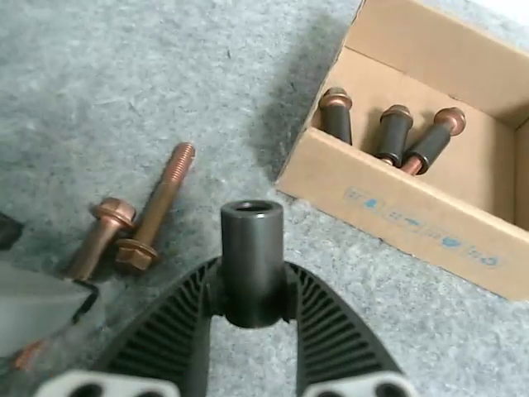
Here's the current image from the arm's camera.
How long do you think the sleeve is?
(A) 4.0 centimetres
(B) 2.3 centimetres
A
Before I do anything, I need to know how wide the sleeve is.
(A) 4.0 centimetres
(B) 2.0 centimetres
B
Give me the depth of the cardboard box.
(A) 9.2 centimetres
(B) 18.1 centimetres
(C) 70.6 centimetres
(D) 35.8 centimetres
B
